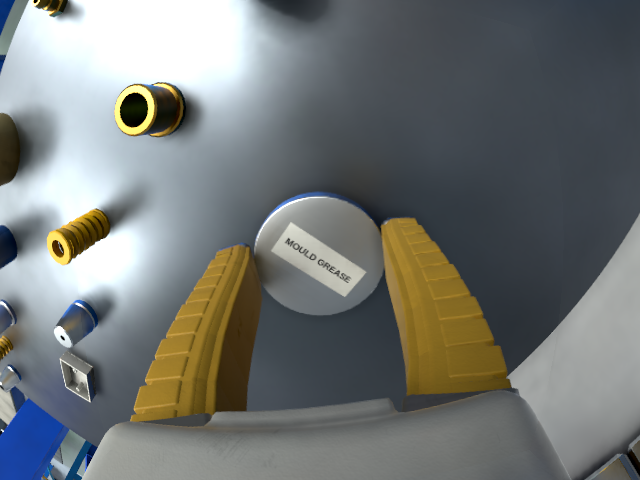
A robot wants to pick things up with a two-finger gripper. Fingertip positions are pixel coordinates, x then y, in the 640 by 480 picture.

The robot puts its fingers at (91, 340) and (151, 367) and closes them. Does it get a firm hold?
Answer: No

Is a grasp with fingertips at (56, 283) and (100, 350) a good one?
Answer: Yes

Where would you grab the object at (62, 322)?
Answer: [[63, 295], [100, 338]]

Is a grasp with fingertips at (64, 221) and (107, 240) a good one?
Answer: Yes

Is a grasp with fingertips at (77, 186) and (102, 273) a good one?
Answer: Yes

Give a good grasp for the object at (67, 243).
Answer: [[71, 203], [99, 259]]

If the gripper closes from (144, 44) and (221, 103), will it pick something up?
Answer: No

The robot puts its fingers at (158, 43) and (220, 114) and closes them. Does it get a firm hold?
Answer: No

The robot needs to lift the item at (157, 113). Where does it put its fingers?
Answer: [[157, 151], [163, 69]]

